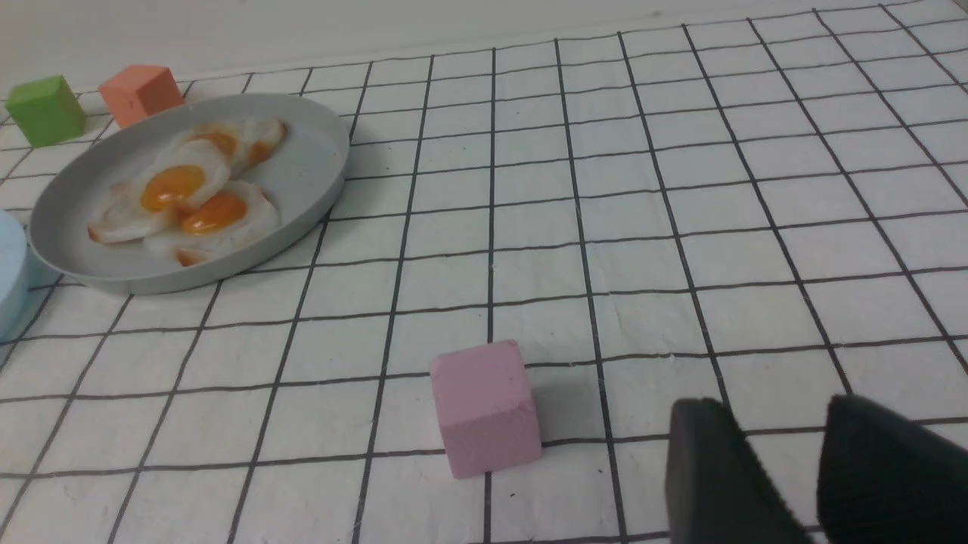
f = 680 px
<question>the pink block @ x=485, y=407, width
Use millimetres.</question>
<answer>Looks like 34 millimetres.</answer>
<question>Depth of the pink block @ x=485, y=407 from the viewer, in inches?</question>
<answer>The depth is 9.4 inches.</answer>
